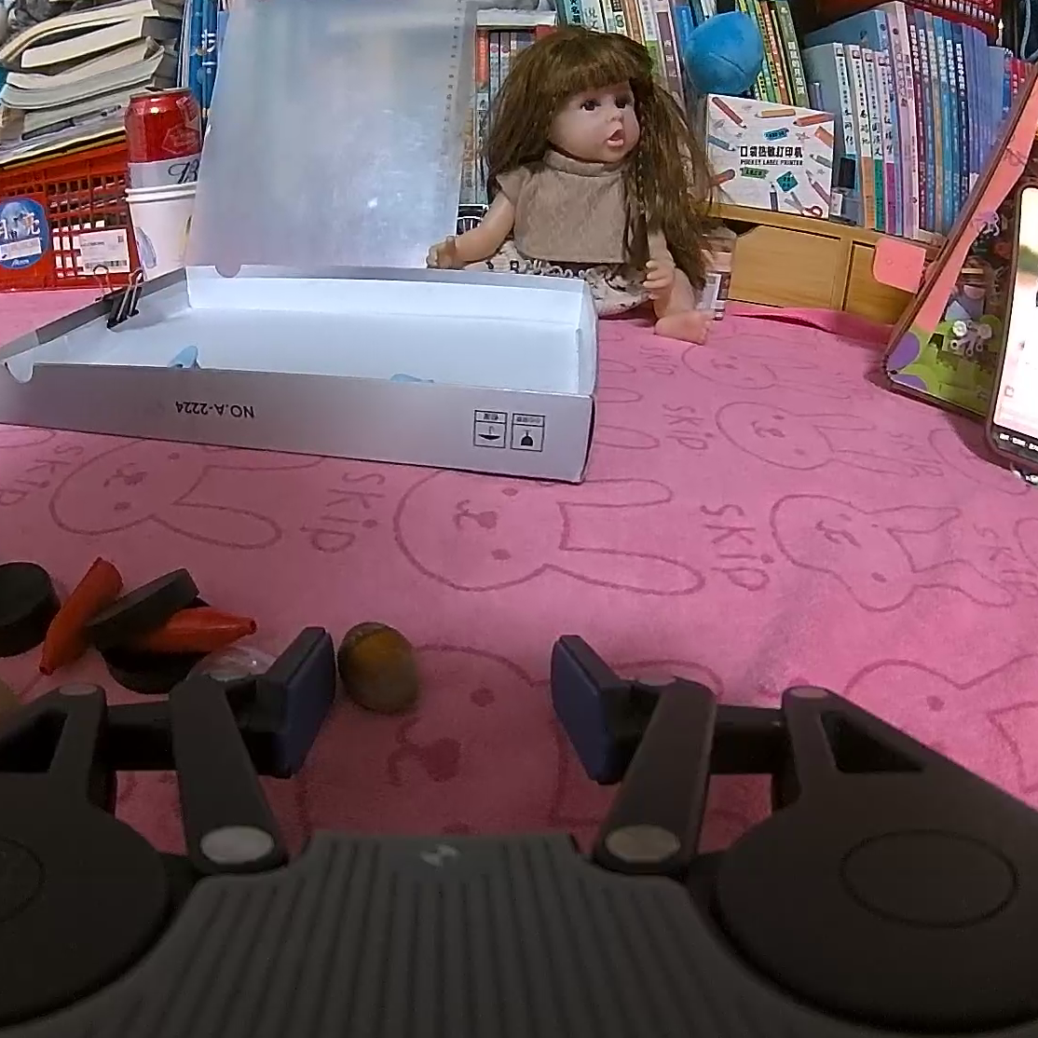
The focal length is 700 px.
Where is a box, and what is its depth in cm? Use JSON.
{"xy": [302, 406], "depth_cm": 27.4}
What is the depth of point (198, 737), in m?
0.076
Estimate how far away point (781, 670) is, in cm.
17.6
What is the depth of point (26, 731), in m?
0.072
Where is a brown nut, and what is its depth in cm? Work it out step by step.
Pixel: (377, 666)
Endpoints: (379, 622), (379, 713)
Apparent size = 713 - 622 = 91 px
Actual size ≈ 2.3 cm
Distance = focal length × actual size / apparent size = 700 × 2.3 / 91 = 17.7 cm
